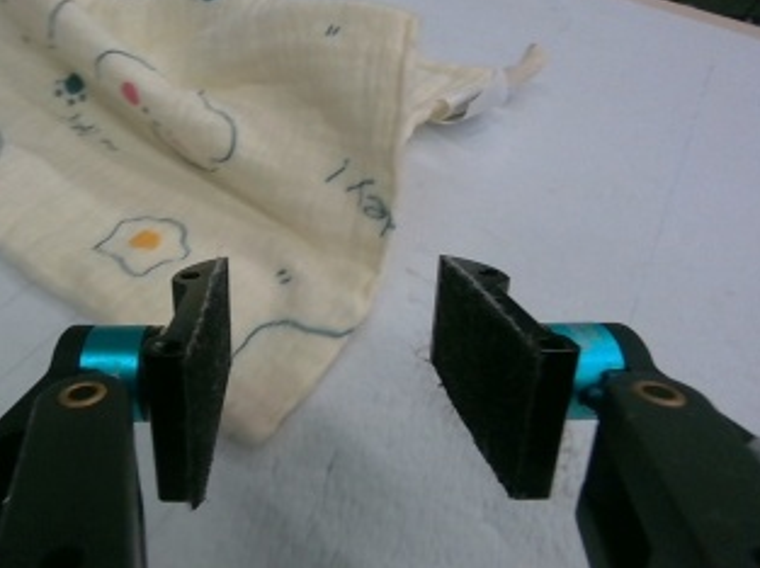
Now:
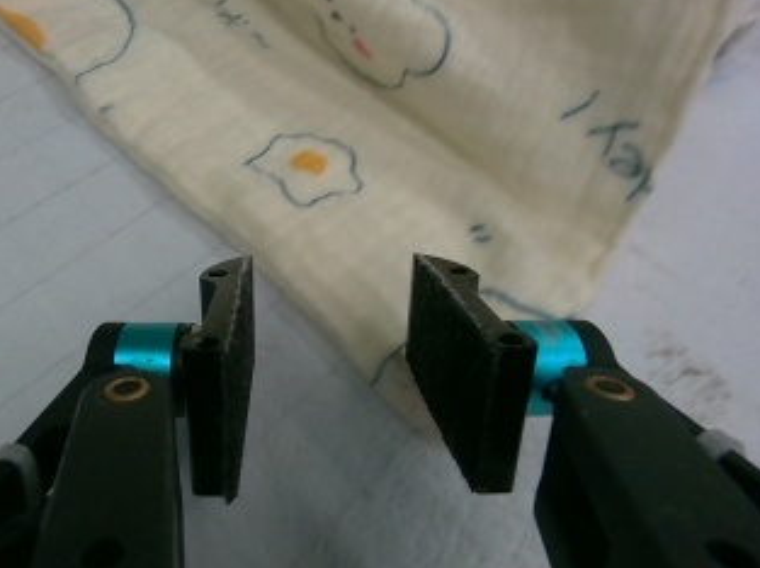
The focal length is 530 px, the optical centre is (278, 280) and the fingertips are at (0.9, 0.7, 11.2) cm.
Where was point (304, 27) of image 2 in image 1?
[143, 130]
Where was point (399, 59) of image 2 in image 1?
[204, 151]
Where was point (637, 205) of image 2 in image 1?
[388, 238]
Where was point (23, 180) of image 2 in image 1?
out of view
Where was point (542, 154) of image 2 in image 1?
[317, 209]
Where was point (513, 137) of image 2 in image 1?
[294, 199]
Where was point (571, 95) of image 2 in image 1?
[331, 164]
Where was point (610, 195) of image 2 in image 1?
[369, 233]
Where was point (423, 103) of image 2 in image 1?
[232, 180]
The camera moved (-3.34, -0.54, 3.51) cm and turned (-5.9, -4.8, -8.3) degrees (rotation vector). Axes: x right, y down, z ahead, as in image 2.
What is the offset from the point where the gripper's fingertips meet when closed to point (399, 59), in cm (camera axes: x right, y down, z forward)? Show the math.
Same point in image 1: (204, 151)
Lens distortion: small
Corrected for the turn = (204, 151) rotated by (5.9, 4.8, 8.3) degrees = (271, 86)
Disparity in x = 271 − 399 = -128 px
Pixels from centre = 271 − 278 = -7 px
Depth = (focal length × move right − pixels from centre × move ahead) ÷ disparity = (530 × (-3.34) − (-7) × 3.51) ÷ (-128) = (-1770.2 − (-24.57)) ÷ (-128) = -1745.63 ÷ (-128) = 13.6 cm
Right of the camera = (x − centre x) × depth ÷ focal length = (399 − 278) × 13.6 ÷ 530 = 3.1 cm
Down from the camera = (y − centre y) × depth ÷ focal length = (59 − 280) × 13.6 ÷ 530 = -5.7 cm
From the fingertips = (right, down, depth) − fingertips = (3.1, -5.7, 13.6) − (0.9, 0.7, 11.2) = (2.2, -6.4, 2.4) cm
Would the fingertips close on that exact spot? no
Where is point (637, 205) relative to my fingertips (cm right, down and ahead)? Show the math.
Same point in image 1: (388, 238)
Lens distortion: small
Corrected for the turn = (388, 238) rotated by (5.9, 4.8, 8.3) degrees = (446, 201)
Disparity in x = 446 − 637 = -191 px
Pixels from centre = 446 − 278 = 168 px
Depth = (focal length × move right − pixels from centre × move ahead) ÷ disparity = (530 × (-3.34) − 168 × 3.51) ÷ (-191) = (-1770.2 − 589.68) ÷ (-191) = -2359.88 ÷ (-191) = 12.4 cm
Right of the camera = (x − centre x) × depth ÷ focal length = (637 − 278) × 12.4 ÷ 530 = 8.4 cm
Down from the camera = (y − centre y) × depth ÷ focal length = (205 − 280) × 12.4 ÷ 530 = -1.8 cm
From the fingertips = (right, down, depth) − fingertips = (8.4, -1.8, 12.4) − (0.9, 0.7, 11.2) = (7.5, -2.5, 1.2) cm
Would the fingertips close on that exact spot? no
